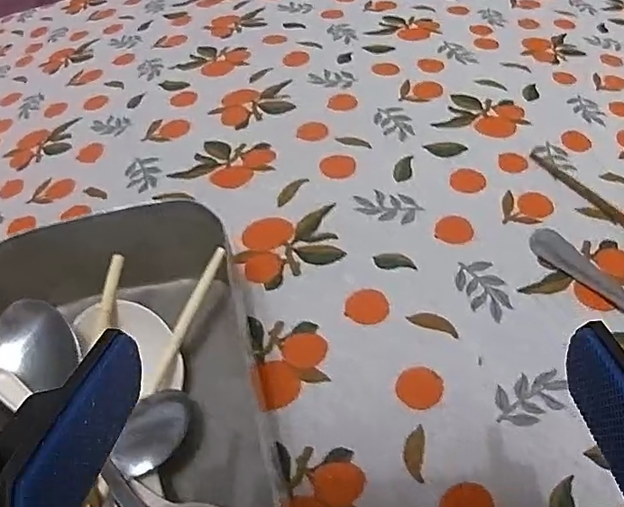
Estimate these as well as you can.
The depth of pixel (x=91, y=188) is 334 millimeters.
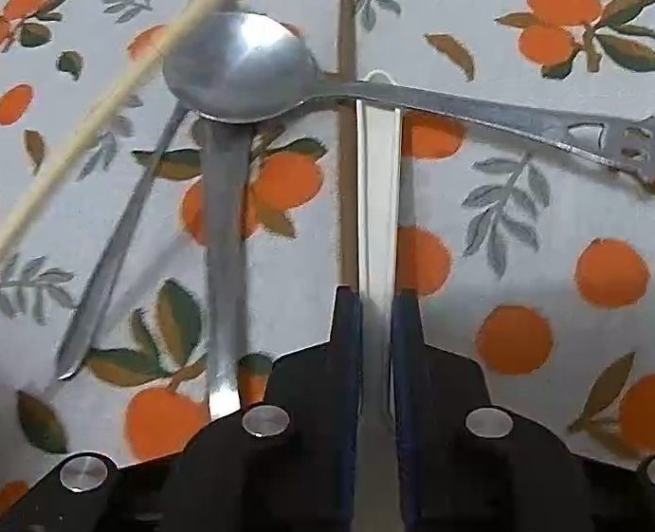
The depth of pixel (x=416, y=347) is 102 millimeters.
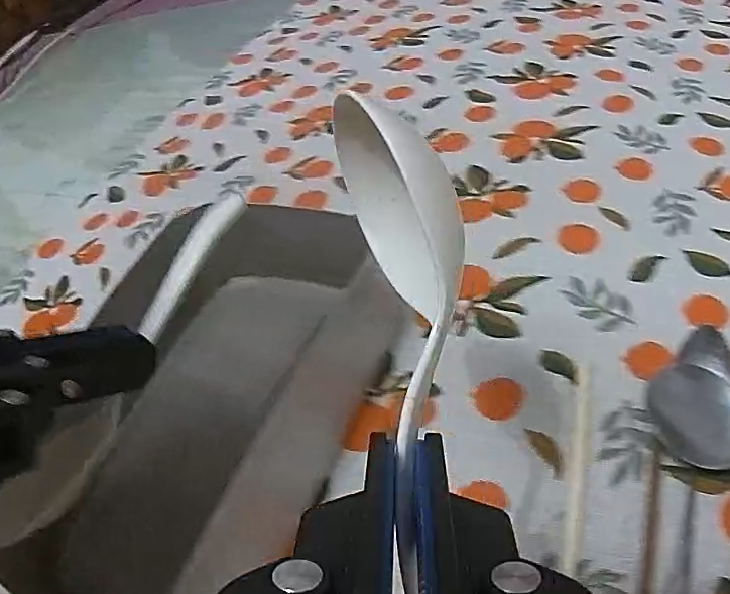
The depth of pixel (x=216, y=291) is 341 millimeters.
